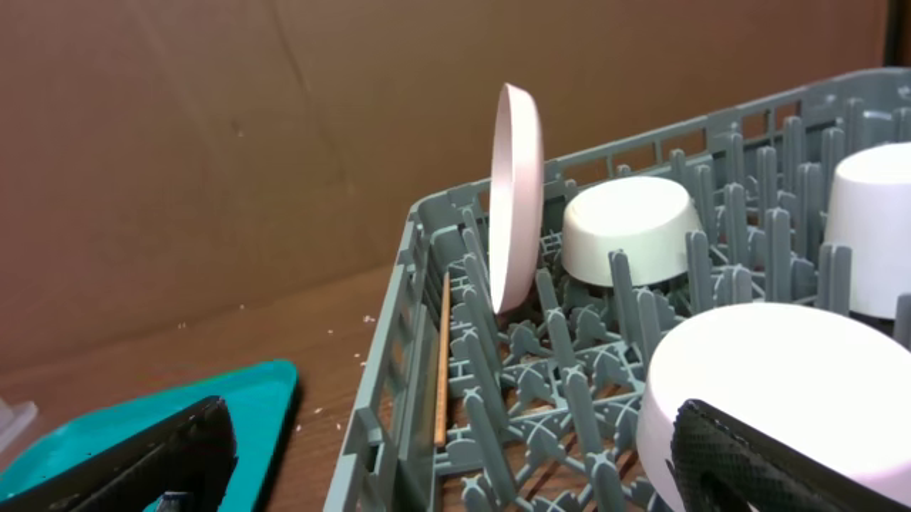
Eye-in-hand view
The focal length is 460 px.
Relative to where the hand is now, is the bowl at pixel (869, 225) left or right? right
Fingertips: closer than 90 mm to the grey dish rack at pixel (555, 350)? no
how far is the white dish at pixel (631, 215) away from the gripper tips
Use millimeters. 300
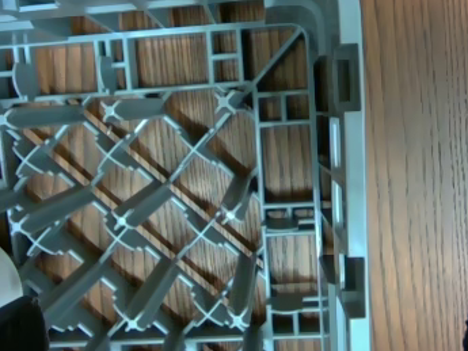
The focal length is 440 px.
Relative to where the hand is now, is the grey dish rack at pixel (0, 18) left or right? left
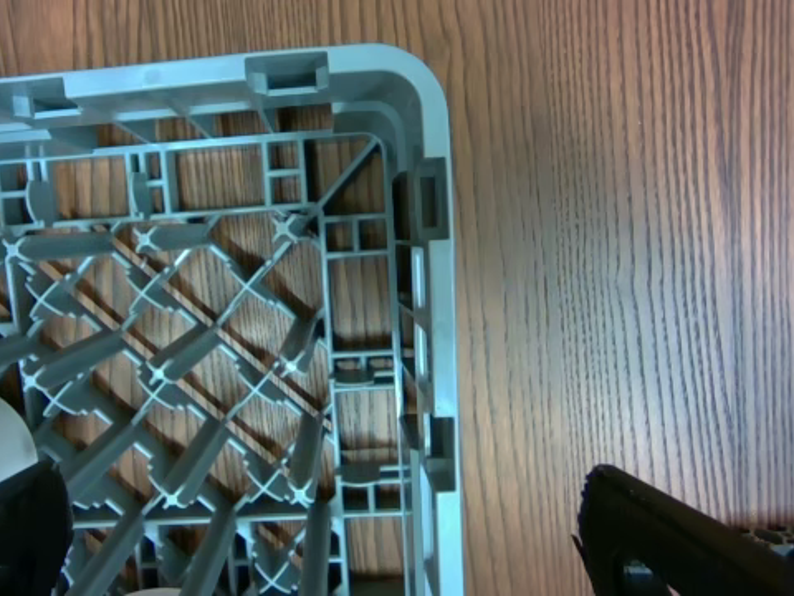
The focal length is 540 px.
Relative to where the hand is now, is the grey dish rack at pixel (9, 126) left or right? left
